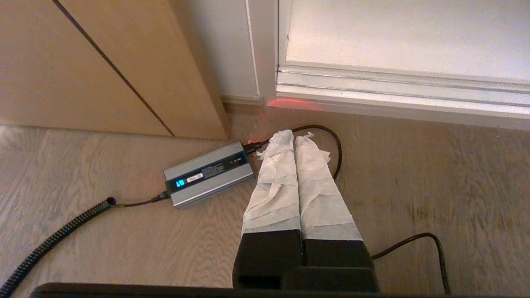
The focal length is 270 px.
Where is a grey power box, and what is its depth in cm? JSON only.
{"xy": [197, 178], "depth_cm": 70.2}
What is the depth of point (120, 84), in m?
0.540
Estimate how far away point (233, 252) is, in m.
0.686
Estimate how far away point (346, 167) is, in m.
0.753
